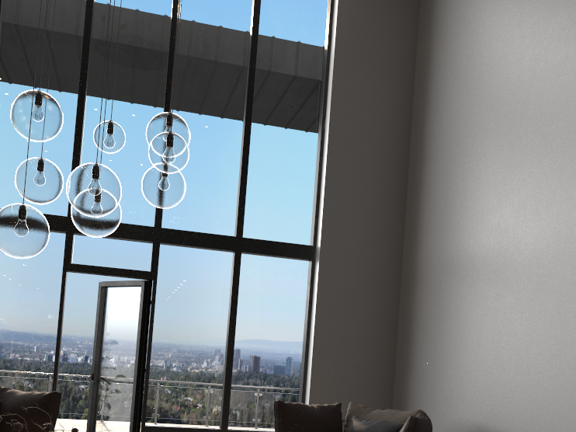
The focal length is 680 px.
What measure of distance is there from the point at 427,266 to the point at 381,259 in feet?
2.37

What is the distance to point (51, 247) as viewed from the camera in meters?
6.97

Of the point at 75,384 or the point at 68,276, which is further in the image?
the point at 68,276

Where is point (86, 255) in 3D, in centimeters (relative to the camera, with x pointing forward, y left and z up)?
(703, 206, -41)

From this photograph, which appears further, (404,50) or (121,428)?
(404,50)

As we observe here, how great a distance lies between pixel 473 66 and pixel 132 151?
3.50 m

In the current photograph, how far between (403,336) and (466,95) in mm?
2505

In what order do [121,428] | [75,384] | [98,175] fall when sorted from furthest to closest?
[75,384]
[121,428]
[98,175]

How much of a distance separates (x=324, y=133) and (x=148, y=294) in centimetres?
262

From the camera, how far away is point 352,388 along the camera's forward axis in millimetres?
7155

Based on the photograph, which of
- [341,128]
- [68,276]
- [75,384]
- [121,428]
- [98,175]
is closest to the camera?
[98,175]

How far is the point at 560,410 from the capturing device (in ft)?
14.6

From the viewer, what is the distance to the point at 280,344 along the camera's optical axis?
24.1 feet

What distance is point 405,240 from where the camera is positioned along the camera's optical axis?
7556 mm

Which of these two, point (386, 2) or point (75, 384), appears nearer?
point (386, 2)

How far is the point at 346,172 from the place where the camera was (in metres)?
7.59

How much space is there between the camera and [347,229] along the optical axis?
747 centimetres

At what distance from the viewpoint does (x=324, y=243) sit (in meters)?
7.38

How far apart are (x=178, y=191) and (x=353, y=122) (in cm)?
431

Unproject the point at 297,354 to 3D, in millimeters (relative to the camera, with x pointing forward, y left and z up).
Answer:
(7357, -105, -1516)

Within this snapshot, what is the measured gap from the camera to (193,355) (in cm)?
709

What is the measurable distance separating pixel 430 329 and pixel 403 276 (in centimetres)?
98

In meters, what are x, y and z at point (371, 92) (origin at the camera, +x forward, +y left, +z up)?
(7.83, -0.92, 1.34)
